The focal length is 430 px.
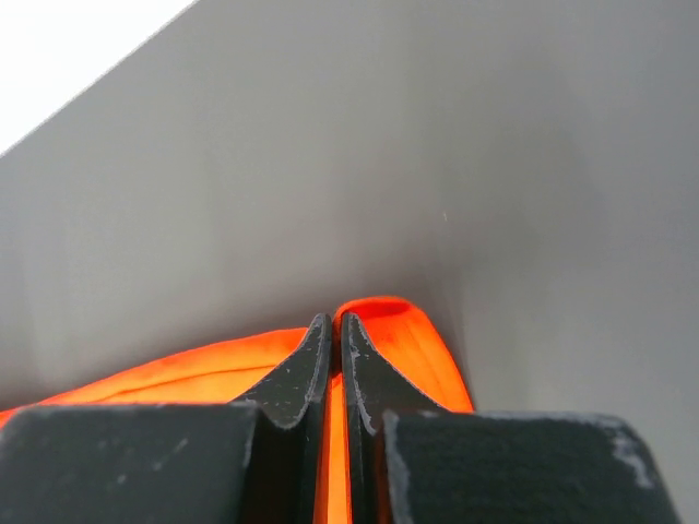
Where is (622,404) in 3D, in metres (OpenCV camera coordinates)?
(0.102, 0.052, 0.158)

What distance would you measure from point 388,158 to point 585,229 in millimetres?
92

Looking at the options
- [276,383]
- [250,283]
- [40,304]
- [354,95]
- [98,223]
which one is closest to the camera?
[276,383]

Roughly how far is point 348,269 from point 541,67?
122mm

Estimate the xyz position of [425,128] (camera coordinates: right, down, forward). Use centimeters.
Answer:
(3.5, -6.3, 19.6)

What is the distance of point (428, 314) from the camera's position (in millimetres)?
196

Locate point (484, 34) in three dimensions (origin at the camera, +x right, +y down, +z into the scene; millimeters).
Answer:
(58, -100, 183)

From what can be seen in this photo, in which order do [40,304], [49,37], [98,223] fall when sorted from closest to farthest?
1. [49,37]
2. [98,223]
3. [40,304]

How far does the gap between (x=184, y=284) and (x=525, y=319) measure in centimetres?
20.8

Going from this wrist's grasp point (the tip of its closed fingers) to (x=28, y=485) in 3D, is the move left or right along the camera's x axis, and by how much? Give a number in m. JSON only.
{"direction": "left", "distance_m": 0.019}

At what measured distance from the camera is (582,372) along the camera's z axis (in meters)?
0.165

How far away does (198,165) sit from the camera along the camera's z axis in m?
0.271

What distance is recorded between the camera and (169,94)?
284mm

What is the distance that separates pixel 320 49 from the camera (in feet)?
0.737

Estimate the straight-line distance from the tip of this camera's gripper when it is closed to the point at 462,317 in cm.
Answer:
6.6

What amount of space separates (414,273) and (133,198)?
219mm

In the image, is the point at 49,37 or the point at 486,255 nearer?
the point at 486,255

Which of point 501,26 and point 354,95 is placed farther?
point 354,95

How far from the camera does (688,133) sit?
148 mm

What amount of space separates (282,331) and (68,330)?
23.4 cm

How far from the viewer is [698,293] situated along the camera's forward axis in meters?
0.147

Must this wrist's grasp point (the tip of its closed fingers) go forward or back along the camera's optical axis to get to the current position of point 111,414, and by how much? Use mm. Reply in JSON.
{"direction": "back", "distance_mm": 115}

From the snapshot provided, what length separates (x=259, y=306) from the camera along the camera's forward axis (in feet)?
0.809

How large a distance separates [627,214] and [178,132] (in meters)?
0.258

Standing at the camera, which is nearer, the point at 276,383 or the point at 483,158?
the point at 276,383

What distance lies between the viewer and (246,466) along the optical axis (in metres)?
0.031

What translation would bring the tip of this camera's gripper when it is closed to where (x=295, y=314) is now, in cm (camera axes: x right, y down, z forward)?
(-2.6, 0.7, 8.4)
